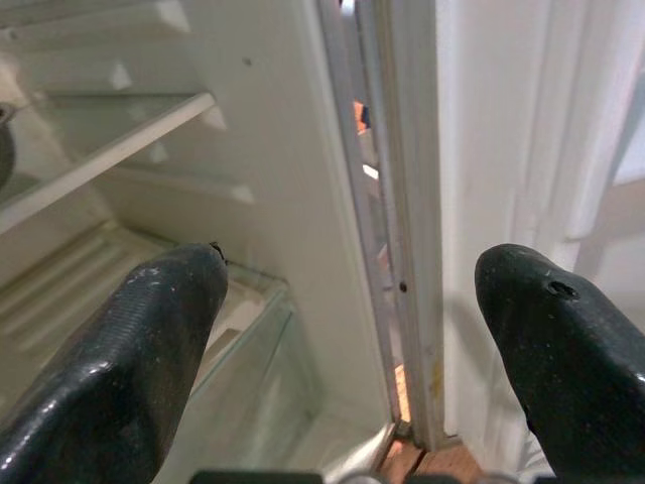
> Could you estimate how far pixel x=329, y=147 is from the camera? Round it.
10 in
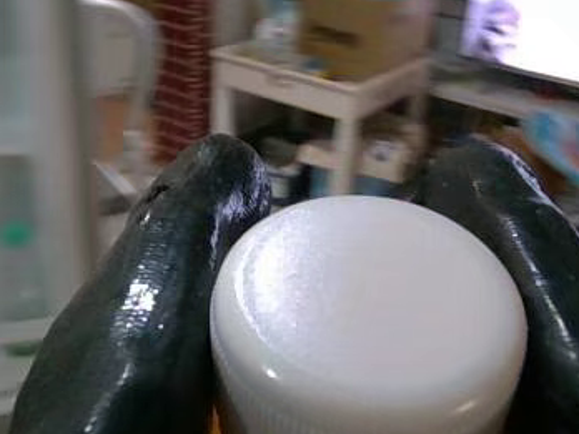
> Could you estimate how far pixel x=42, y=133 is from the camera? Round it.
28 in
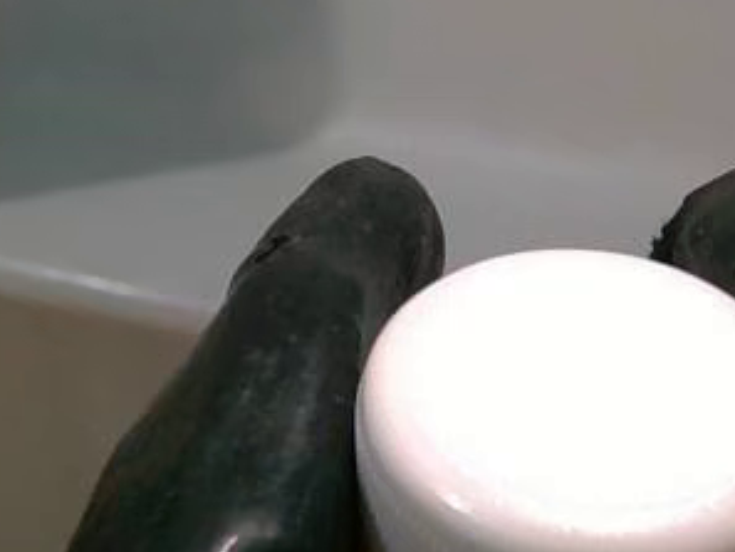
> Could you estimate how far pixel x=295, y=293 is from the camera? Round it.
3 in
